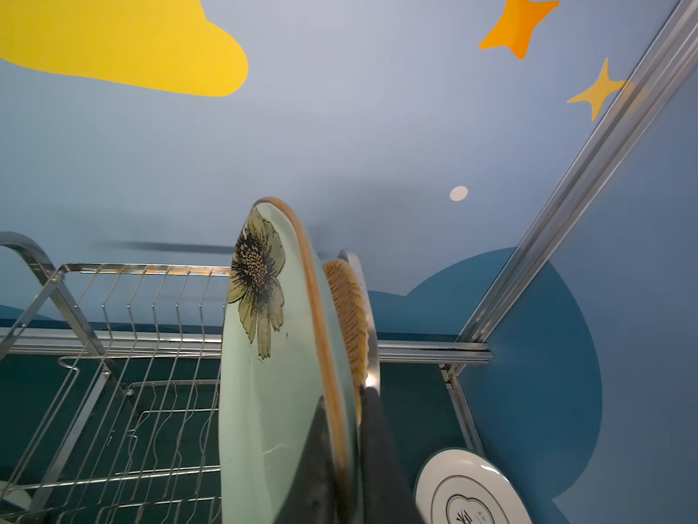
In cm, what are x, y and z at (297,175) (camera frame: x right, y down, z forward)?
(-7.0, -11.2, 39.0)

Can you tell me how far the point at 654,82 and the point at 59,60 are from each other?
654mm

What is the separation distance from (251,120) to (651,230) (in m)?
0.499

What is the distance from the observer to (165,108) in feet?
1.034

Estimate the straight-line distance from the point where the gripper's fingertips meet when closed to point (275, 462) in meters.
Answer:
0.100

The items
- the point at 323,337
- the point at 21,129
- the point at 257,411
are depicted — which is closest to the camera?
the point at 323,337

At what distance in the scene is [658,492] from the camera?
0.377m

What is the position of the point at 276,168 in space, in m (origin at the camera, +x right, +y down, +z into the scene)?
(-0.097, -0.118, 0.380)

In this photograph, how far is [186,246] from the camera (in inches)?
17.72

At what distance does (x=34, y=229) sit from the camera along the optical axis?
0.404 meters

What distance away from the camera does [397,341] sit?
2.048 ft

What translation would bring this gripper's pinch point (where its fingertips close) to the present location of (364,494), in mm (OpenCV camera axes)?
(8, 3, -31)

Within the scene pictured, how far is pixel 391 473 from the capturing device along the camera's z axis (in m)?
0.066

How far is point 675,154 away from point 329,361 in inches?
18.98

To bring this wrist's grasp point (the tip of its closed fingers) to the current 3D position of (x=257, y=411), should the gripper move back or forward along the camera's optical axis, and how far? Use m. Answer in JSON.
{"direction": "forward", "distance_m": 0.089}

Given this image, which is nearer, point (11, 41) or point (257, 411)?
point (257, 411)

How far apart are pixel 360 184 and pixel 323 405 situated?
358mm

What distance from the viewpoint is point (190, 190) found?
386mm

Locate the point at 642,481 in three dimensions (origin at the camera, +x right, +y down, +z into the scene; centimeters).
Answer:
(35.2, 24.6, 39.2)

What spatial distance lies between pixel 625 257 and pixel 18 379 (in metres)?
0.980

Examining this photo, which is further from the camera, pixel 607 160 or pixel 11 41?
pixel 607 160

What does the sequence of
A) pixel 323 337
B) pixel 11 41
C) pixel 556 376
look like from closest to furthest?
pixel 323 337 < pixel 11 41 < pixel 556 376

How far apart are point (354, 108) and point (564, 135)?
0.291 m

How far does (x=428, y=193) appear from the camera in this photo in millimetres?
435

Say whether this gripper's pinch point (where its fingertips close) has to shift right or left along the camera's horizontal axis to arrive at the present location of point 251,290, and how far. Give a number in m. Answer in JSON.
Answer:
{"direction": "left", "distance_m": 0.057}

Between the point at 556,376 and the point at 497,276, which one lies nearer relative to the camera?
the point at 556,376

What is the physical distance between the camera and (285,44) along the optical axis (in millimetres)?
290
